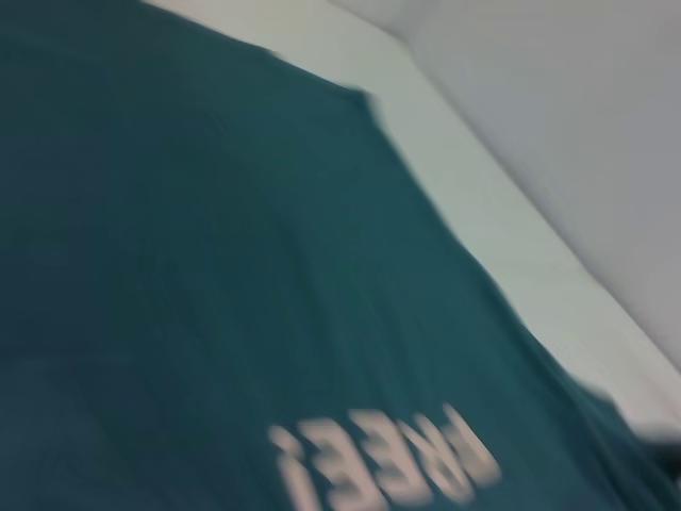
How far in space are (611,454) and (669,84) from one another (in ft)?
1.682

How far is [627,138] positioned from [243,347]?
26.78 inches

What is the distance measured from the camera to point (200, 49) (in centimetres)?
60.1

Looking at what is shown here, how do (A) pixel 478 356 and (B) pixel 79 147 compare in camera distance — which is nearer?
(B) pixel 79 147

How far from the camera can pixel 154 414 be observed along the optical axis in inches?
11.62

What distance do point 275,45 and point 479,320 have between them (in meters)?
0.399

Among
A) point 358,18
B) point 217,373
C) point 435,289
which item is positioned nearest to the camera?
point 217,373

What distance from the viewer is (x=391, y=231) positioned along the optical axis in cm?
58.4

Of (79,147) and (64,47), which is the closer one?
(79,147)

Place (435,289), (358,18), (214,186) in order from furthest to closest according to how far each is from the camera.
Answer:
(358,18), (435,289), (214,186)

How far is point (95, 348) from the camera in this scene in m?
0.302

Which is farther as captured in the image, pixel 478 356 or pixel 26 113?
pixel 478 356

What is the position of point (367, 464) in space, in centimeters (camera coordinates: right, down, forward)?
(1.9, 11.2, 35.5)

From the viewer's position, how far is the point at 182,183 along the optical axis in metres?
0.439

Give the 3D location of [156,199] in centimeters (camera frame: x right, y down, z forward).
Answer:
(-11.1, -3.8, 41.0)

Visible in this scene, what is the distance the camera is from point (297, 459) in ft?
1.074

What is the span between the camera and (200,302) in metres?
0.366

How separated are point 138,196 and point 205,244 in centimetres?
5.0

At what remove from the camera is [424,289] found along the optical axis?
0.541m

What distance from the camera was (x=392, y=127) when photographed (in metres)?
0.797

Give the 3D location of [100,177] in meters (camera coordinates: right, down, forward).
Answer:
(-0.139, -0.050, 0.391)

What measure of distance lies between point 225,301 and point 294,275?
73 millimetres
